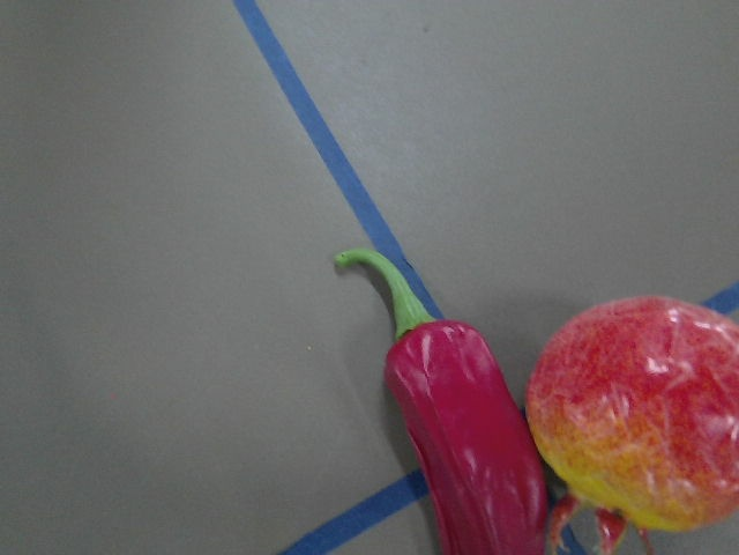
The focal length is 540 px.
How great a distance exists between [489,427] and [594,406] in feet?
0.119

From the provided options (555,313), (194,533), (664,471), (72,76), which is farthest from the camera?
(72,76)

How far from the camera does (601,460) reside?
0.517 feet

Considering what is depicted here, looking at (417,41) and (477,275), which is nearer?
(477,275)

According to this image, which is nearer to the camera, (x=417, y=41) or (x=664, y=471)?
(x=664, y=471)

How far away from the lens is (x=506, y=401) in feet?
0.616

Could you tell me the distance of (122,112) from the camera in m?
0.250

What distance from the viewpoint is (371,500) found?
8.14 inches

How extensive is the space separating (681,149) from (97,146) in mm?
272

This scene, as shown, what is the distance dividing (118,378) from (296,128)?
13.4cm

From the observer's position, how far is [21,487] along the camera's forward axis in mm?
205

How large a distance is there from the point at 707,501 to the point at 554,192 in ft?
0.457

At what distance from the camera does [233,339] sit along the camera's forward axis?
223mm

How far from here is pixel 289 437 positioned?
0.213 m

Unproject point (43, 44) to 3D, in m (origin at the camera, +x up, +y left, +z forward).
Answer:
(0.114, 0.158, 0.259)

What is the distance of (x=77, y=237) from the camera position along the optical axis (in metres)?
0.233

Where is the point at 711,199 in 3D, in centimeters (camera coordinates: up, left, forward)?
(3.7, -15.7, 24.5)

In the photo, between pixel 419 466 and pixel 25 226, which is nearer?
pixel 419 466

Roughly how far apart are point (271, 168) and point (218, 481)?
5.30 inches

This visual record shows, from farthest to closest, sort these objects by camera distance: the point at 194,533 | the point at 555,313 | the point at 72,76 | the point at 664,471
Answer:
1. the point at 72,76
2. the point at 555,313
3. the point at 194,533
4. the point at 664,471

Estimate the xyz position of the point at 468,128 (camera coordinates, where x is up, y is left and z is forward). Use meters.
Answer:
(0.071, -0.046, 0.252)

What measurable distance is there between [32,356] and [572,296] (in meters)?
0.227

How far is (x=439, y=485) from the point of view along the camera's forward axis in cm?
18.8
